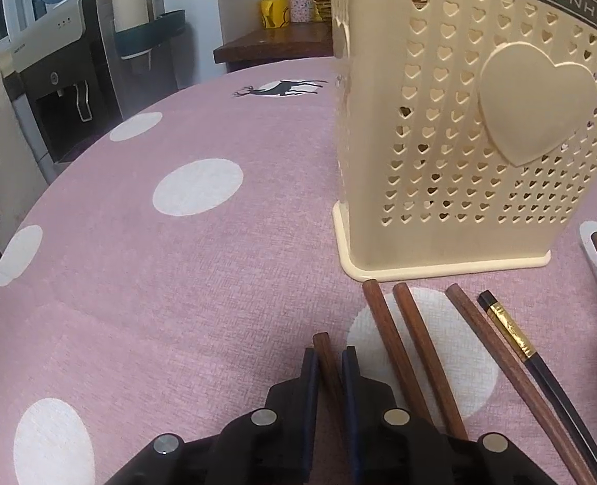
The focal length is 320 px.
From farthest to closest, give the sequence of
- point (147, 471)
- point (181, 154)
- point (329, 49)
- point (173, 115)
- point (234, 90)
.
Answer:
point (329, 49) > point (234, 90) > point (173, 115) > point (181, 154) > point (147, 471)

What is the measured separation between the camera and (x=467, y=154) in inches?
3.94

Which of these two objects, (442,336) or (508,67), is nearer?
(508,67)

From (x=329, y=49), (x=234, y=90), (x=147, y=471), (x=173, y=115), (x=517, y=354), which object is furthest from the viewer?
(x=329, y=49)

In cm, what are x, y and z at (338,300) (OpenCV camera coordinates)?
(1.9, 2.7, 14.7)

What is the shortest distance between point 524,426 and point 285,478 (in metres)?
0.107

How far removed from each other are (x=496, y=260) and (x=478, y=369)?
0.211ft

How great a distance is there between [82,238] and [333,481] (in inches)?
8.93

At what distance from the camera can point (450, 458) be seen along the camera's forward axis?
0.182 feet

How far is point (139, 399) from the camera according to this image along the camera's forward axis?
0.118 m

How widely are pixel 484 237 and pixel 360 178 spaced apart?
0.237 feet

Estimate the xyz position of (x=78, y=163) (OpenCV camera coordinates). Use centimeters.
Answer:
(-25.1, -9.6, 29.1)

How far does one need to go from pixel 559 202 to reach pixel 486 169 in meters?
0.056

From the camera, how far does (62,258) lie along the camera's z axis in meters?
0.188

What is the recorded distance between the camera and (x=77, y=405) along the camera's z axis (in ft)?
0.376

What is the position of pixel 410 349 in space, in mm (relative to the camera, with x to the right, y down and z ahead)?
(48, 46, 125)

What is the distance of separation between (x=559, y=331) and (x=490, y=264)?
0.180 feet

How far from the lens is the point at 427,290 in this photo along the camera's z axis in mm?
145

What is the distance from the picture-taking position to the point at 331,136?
257 millimetres

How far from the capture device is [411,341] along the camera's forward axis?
0.417 feet

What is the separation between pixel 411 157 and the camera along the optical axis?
10.2cm

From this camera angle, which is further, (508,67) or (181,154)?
(181,154)
